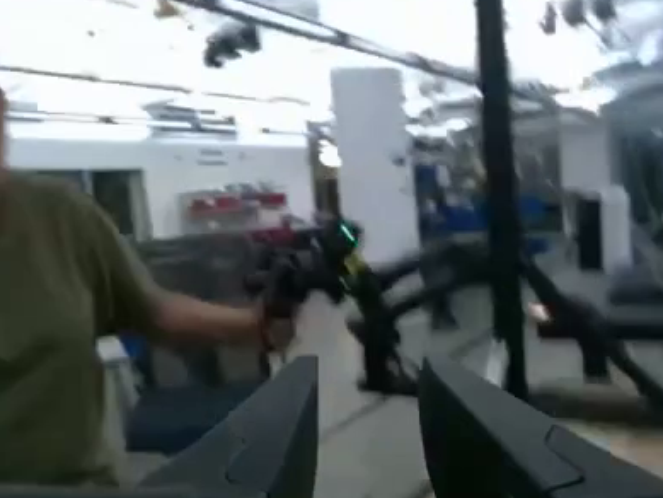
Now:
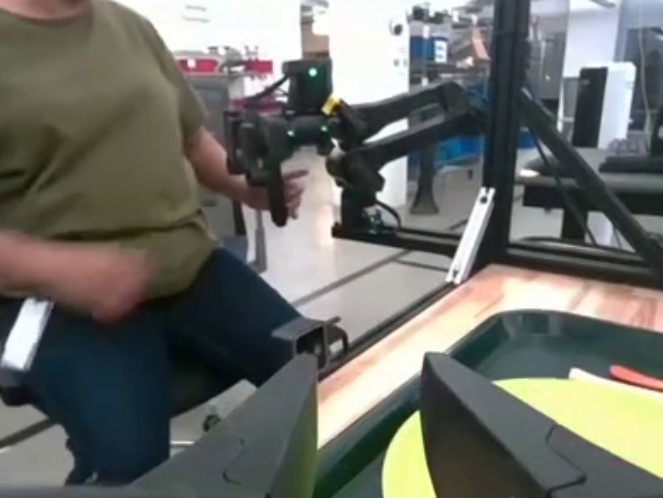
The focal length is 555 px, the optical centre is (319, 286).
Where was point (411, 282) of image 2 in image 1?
hidden
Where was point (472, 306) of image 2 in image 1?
hidden
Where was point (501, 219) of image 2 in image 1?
[516, 369]
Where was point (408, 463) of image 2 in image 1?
out of view
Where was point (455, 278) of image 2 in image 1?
hidden
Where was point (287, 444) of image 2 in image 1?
on the gripper
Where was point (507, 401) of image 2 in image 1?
on the gripper
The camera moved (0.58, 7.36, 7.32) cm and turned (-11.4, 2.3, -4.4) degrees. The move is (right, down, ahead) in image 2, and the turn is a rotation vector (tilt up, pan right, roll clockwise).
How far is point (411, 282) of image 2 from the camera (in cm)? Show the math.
Match in image 1: hidden, so can't triangulate
Depth by eye ≈ 318.4 cm
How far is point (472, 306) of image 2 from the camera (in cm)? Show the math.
Match in image 1: hidden, so can't triangulate
Depth by eye ≈ 63.5 cm
